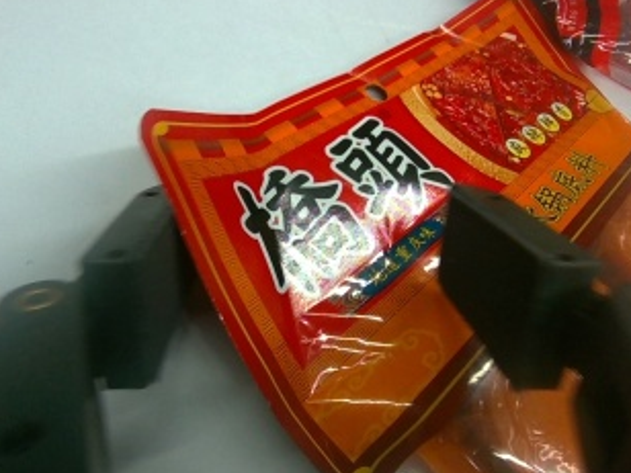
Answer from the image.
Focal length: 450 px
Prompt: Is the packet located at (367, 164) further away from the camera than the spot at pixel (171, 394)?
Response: Yes

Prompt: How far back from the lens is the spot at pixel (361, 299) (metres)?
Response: 0.104 metres

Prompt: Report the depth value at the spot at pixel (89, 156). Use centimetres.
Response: 10.6 centimetres

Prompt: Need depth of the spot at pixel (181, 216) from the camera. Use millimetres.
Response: 81 millimetres

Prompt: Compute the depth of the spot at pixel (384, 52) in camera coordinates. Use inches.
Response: 6.2 inches

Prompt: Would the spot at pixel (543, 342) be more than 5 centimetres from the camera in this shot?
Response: Yes

